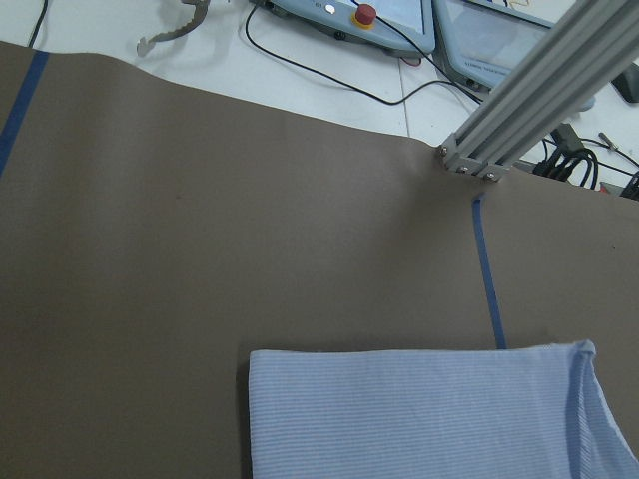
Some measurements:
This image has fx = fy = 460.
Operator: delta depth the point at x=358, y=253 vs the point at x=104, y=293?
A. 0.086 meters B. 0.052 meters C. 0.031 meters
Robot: A
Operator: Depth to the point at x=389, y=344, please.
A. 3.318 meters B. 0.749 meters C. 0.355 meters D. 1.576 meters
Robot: C
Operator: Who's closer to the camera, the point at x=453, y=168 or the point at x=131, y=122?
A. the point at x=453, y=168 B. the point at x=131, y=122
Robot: B
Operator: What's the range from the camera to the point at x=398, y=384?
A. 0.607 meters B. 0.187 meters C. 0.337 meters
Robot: C
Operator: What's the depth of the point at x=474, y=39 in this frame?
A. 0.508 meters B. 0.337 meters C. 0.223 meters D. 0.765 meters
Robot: D
